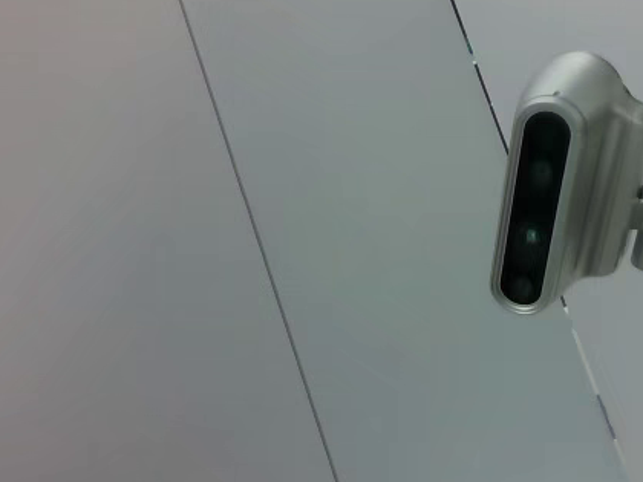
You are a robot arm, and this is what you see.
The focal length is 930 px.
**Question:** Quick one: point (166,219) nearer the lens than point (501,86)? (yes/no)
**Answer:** Yes

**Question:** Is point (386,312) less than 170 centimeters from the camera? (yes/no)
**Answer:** Yes

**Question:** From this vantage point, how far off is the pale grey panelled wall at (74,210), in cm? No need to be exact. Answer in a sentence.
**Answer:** It's 52 centimeters away.

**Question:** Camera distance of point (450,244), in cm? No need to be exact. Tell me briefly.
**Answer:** About 77 centimeters.

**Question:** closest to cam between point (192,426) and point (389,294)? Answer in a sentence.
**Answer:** Point (192,426) is closer.

